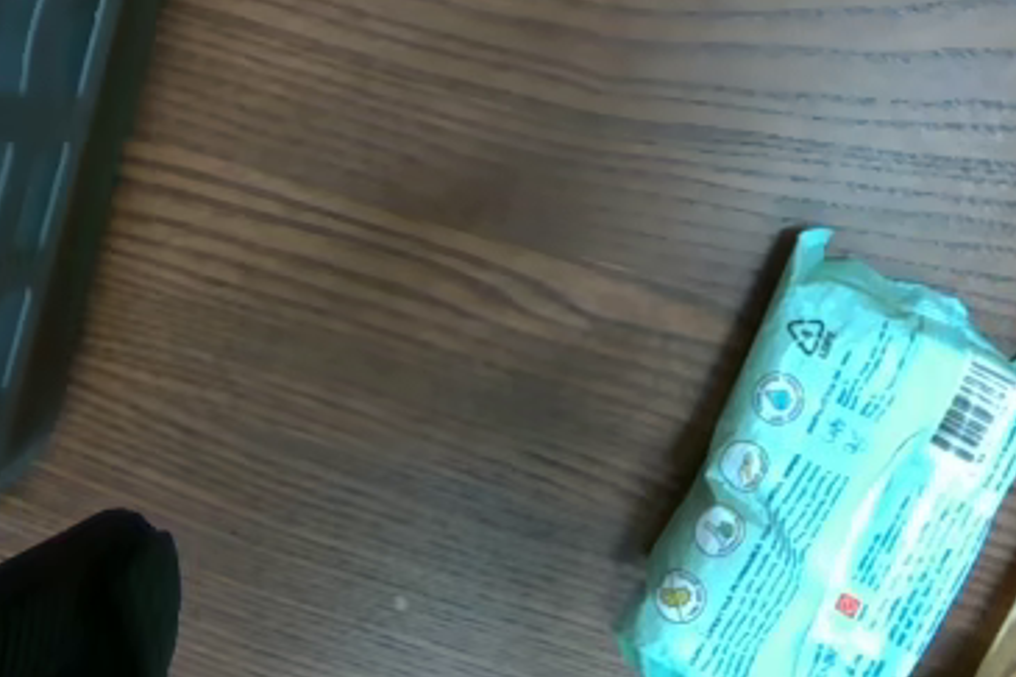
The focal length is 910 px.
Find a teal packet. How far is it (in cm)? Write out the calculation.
Pixel: (883, 422)
Opposite edges: (713, 447), (964, 573)
Span in pixels = √((964 − 713)² + (573 − 447)²) = 281 px
Physical span ≈ 7.1 cm
Distance from the camera = focal length × physical span / span in pixels = 910 × 7.1 / 281 = 23.0 cm
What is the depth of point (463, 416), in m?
0.257
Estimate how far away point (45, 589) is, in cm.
7.8
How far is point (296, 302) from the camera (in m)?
0.258
